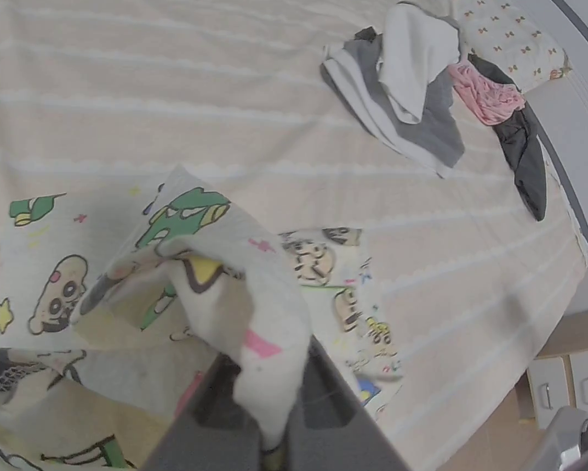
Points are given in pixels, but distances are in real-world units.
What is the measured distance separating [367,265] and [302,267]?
0.378 feet

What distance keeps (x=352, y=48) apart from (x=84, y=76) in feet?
1.297

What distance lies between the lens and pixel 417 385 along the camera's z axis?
31.9cm

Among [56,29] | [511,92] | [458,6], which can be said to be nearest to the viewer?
[56,29]

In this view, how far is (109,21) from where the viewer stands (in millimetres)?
256

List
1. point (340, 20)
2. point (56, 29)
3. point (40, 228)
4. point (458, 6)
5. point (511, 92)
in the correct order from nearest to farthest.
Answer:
point (40, 228) → point (56, 29) → point (340, 20) → point (511, 92) → point (458, 6)

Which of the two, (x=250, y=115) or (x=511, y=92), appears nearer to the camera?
(x=250, y=115)

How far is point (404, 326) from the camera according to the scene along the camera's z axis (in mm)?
335

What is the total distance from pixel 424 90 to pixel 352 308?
36.4 centimetres

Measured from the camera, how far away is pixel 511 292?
47.5 centimetres

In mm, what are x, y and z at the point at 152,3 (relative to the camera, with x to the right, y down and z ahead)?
(-210, -332, 293)

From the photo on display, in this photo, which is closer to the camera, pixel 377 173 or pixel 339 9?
pixel 377 173

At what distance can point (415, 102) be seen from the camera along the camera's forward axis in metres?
0.406

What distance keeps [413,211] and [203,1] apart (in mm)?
468

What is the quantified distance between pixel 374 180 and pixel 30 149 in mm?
407

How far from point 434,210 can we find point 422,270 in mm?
110

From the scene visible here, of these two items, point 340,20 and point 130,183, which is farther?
point 340,20

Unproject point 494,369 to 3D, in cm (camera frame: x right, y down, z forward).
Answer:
(31.6, 22.7, 39.6)

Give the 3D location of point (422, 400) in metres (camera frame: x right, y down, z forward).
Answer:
(0.155, 0.205, 0.318)

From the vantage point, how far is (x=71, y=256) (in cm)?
17.7

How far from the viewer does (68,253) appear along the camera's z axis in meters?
0.177

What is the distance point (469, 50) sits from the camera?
2.886 ft

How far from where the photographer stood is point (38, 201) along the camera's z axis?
175 millimetres
